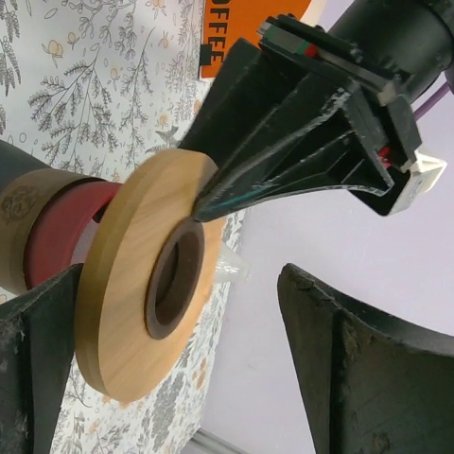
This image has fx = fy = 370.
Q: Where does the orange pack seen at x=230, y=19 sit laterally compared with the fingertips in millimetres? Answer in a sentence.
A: I'd say 58 millimetres right.
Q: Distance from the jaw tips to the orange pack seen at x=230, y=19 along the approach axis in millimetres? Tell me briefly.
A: Looks like 368 millimetres.
